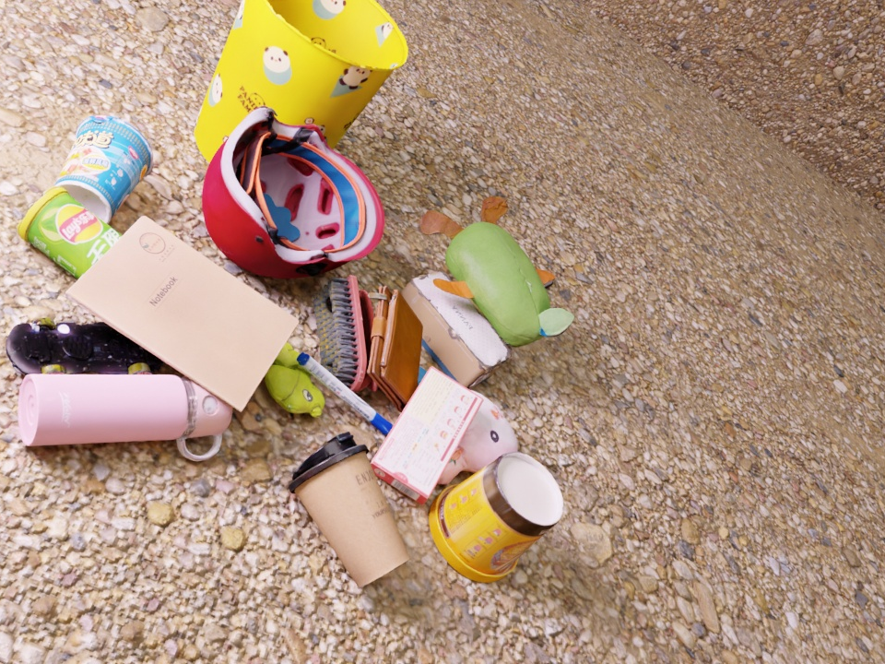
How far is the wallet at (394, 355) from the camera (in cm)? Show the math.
Edges: (398, 290), (394, 404)
Real size: about 14.2 cm
Size in pixels = sqrt((398 - 394)^2 + (404 - 290)^2) = 114 px
Focal length: about 850 px
Depth = focal length * real size / size in pixels = 850 * 14.2 / 114 = 105.9 cm
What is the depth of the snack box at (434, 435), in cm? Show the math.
Edges: (457, 382), (393, 487)
Real size: about 14.5 cm
Size in pixels = sqrt((457 - 393)^2 + (487 - 382)^2) = 123 px
Depth = focal length * real size / size in pixels = 850 * 14.5 / 123 = 100.2 cm
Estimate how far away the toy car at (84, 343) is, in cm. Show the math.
Edges: (9, 359), (157, 357)
Real size: about 14.9 cm
Size in pixels = sqrt((157 - 9)^2 + (359 - 357)^2) = 148 px
Depth = focal length * real size / size in pixels = 850 * 14.9 / 148 = 85.6 cm
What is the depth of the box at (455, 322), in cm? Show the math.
Edges: (411, 280), (488, 374)
Real size: about 16.9 cm
Size in pixels = sqrt((488 - 411)^2 + (374 - 280)^2) = 122 px
Depth = focal length * real size / size in pixels = 850 * 16.9 / 122 = 117.7 cm
